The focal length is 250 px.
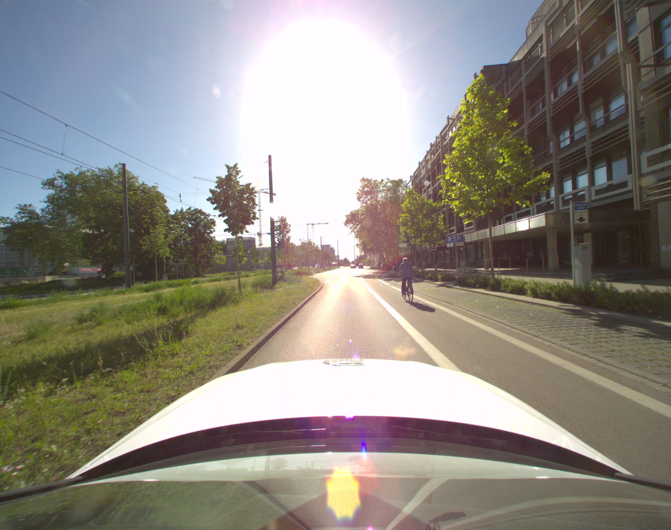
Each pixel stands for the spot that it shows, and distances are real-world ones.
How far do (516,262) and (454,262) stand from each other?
9662mm

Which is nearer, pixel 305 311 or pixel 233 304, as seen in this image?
pixel 305 311

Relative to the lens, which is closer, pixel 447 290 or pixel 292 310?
pixel 292 310

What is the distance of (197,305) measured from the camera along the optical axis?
30.3 feet

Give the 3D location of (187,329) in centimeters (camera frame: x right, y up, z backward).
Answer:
(-331, -142, -546)

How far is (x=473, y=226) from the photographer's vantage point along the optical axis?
26.6m

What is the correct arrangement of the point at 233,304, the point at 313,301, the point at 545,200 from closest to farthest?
the point at 233,304
the point at 313,301
the point at 545,200

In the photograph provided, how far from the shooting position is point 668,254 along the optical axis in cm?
1112

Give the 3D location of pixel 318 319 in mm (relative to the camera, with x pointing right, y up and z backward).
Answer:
(-617, -1575, -7126)

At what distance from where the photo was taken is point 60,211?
42226mm

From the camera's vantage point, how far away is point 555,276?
14.0 m

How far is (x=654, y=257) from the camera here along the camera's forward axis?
38.2ft

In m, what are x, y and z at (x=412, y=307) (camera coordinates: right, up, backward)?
(2.53, -1.51, -8.82)

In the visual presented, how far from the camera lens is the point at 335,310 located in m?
8.54

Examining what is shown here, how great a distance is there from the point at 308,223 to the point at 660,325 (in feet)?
135

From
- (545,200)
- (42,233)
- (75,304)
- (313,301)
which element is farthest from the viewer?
(42,233)

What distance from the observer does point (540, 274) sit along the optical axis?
49.9 feet

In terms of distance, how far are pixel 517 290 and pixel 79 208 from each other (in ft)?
199

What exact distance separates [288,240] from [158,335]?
17934 millimetres

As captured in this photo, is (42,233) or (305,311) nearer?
(305,311)

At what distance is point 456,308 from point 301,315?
5.10m

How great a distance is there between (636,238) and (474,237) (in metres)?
9.26

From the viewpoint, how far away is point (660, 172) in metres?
10.4
